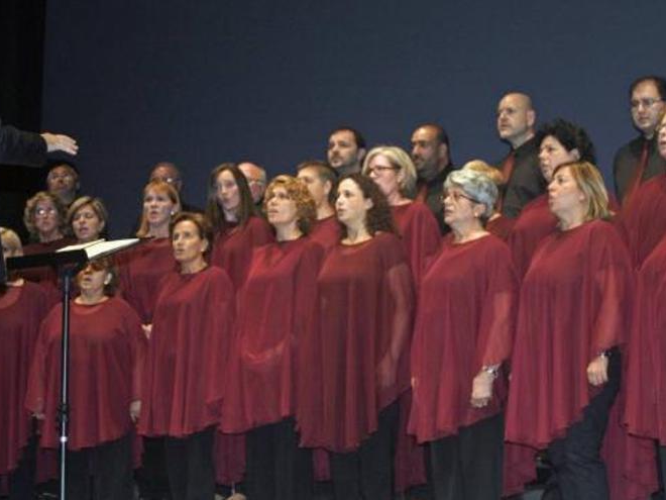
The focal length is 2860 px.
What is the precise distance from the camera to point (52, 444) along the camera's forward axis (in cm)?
1386

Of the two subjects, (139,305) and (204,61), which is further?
(204,61)

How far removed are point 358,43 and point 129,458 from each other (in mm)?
4672

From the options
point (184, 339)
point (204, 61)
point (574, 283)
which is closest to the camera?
point (574, 283)

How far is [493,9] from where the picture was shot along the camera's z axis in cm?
1642

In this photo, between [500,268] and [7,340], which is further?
[7,340]

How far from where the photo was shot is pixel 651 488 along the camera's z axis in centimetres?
1108

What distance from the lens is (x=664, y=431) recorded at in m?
10.2

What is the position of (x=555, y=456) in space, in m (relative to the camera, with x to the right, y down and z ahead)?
(0.85, 0.79, 10.97)

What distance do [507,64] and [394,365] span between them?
176 inches

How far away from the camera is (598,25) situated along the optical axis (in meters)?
15.5

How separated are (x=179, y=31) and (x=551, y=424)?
8.82 meters

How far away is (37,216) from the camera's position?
15.5 m

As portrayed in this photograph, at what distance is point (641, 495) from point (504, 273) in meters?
1.06

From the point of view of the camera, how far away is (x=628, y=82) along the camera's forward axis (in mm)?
15310

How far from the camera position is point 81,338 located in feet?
45.0

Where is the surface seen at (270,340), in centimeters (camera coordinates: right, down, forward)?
(-28, 40, 1270)

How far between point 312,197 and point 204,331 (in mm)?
803

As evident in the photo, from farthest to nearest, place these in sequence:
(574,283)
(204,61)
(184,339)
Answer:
(204,61), (184,339), (574,283)

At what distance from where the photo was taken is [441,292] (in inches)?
457

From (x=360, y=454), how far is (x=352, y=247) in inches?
35.5

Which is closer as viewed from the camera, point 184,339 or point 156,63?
point 184,339

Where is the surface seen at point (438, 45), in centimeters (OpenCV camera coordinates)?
(62, -120, 1686)
